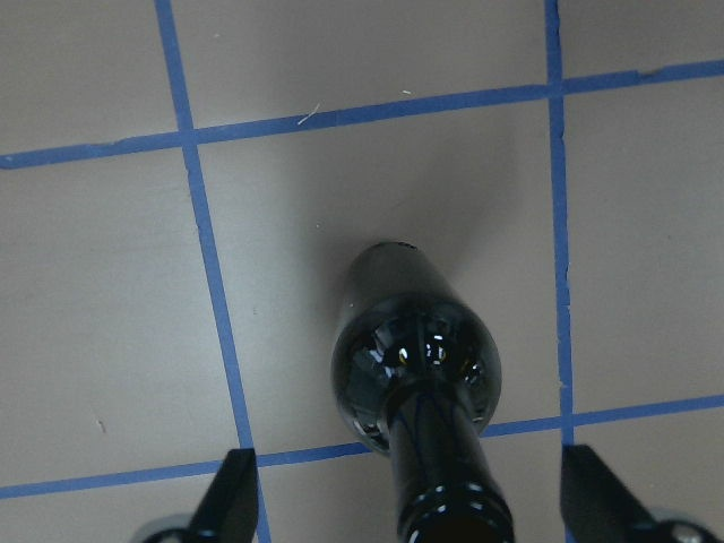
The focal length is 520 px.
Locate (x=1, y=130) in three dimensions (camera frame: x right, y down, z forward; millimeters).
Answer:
(-237, -91, 337)

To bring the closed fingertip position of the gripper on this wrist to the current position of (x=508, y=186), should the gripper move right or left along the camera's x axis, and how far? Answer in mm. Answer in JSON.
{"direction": "right", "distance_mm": 84}

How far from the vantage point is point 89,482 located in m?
0.40

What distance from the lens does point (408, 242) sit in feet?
1.18

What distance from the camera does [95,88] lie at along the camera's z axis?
0.33 m

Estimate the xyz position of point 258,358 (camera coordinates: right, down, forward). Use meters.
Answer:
(-0.078, 0.063, 0.377)

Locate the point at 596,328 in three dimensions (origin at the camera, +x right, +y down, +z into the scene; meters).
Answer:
(0.166, 0.042, 0.378)

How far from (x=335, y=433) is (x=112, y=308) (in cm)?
18.4

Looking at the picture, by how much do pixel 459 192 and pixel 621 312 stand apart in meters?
0.15

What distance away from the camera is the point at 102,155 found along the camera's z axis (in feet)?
1.12

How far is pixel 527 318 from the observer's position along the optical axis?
1.230 feet

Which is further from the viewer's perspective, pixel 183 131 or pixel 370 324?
pixel 183 131

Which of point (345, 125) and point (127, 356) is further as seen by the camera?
point (127, 356)

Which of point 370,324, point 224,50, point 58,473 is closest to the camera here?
point 370,324

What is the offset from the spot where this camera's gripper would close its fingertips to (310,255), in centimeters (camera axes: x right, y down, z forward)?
(-5.1, -6.9, 20.0)

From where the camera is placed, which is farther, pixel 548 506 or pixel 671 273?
pixel 548 506

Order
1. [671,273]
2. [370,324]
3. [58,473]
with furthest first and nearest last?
[58,473], [671,273], [370,324]

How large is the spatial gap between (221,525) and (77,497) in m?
0.36

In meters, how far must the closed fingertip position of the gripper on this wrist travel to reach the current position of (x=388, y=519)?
0.28

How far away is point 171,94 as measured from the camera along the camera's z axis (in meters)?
0.34

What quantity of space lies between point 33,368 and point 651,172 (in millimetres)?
453

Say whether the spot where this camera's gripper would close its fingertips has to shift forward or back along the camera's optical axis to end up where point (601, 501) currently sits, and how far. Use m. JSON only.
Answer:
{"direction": "back", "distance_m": 0.039}

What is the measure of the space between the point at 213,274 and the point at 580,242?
0.839 ft

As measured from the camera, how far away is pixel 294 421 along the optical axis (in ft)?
1.28

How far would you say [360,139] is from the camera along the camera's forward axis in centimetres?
34.4

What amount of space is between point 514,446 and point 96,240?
0.34 m

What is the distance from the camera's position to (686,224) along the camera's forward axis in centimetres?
36.2
